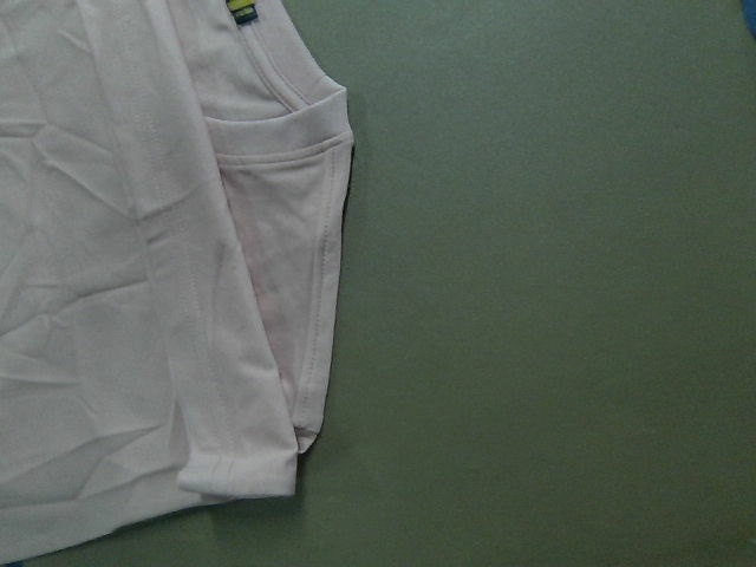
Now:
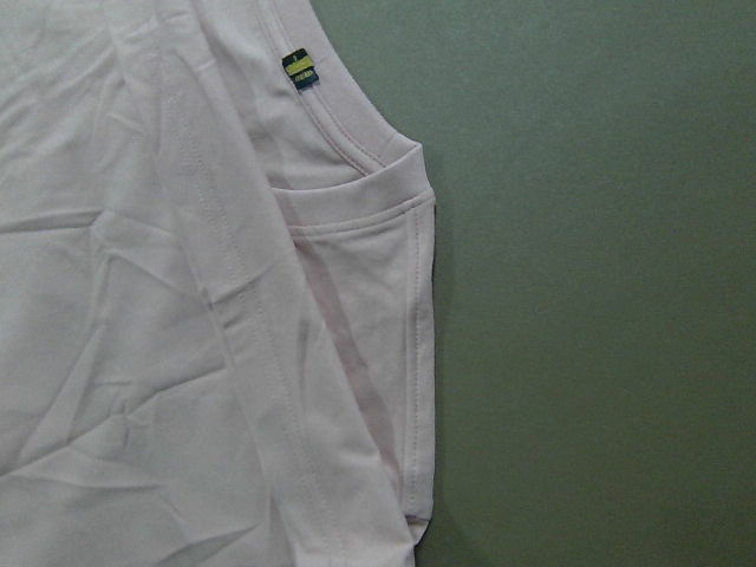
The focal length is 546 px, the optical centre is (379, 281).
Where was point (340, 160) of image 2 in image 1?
[271, 96]
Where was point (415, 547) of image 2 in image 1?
[299, 454]
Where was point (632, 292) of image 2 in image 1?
[519, 243]
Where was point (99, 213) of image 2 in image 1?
[42, 125]
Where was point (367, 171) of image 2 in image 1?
[294, 109]
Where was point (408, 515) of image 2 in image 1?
[297, 426]
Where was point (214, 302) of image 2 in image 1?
[140, 219]
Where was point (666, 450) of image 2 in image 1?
[532, 387]
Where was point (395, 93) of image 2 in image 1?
[326, 38]
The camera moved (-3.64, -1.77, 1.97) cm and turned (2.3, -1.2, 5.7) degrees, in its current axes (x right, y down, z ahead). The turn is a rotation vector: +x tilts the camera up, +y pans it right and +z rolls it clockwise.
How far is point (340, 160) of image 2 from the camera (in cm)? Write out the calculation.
Match in image 1: (271, 96)
Lens distortion: small
Without the rotation = (271, 96) rotated by (-2.3, 1.2, -5.7) degrees = (268, 132)
Shift in x = 268 - 340 = -72 px
Pixels from centre = 268 - 379 = -111 px
Depth = (focal length × move right - pixels from centre × move ahead) / shift = (546 × (-3.64) - (-111) × 1.97) / (-72) = (-1987.44 - (-218.67)) / (-72) = -1768.77 / (-72) = 24.6 cm
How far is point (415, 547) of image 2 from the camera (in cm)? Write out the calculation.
Match in image 1: (299, 454)
Lens distortion: small
Without the rotation = (299, 454) rotated by (-2.3, 1.2, -5.7) degrees = (328, 485)
Shift in x = 328 - 415 = -87 px
Pixels from centre = 328 - 379 = -51 px
Depth = (focal length × move right - pixels from centre × move ahead) / shift = (546 × (-3.64) - (-51) × 1.97) / (-87) = (-1987.44 - (-100.47)) / (-87) = -1886.97 / (-87) = 21.7 cm
